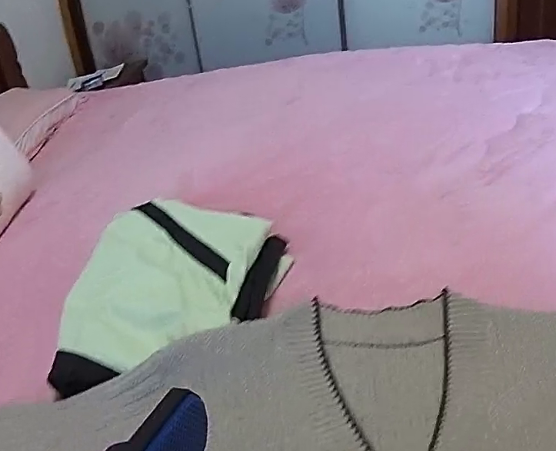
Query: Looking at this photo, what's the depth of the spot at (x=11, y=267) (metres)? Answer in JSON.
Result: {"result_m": 0.827}
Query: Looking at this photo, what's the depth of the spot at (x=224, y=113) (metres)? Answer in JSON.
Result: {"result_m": 1.210}
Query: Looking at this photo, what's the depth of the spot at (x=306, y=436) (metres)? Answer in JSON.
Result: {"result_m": 0.420}
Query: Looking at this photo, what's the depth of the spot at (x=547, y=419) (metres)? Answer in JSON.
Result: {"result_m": 0.365}
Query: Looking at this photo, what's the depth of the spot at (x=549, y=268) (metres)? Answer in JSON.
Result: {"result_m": 0.529}
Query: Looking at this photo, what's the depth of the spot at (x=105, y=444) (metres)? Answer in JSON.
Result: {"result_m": 0.459}
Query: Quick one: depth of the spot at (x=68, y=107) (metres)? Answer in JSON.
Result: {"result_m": 1.518}
